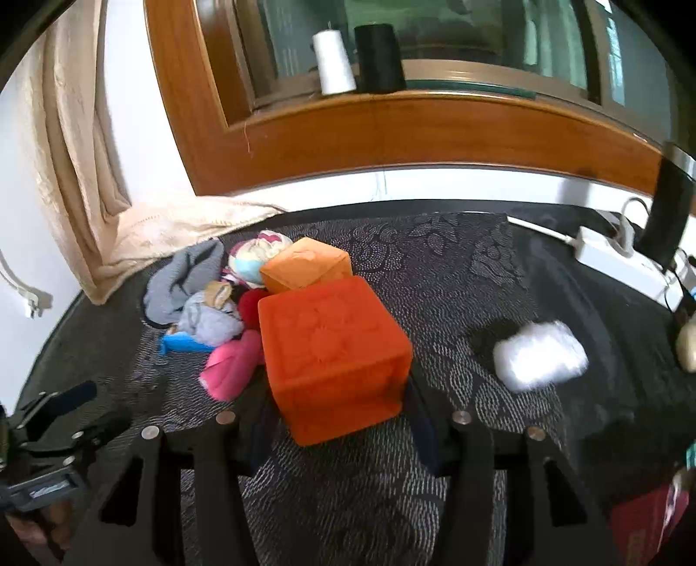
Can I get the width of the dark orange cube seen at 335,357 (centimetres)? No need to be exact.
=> About 5 centimetres
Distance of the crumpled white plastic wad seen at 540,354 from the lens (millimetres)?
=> About 128 millimetres
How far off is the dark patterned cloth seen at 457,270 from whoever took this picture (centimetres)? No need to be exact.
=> About 24 centimetres
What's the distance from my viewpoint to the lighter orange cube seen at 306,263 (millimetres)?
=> About 205 millimetres
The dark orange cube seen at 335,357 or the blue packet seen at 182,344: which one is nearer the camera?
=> The dark orange cube
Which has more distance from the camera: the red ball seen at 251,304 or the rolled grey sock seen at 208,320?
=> The red ball
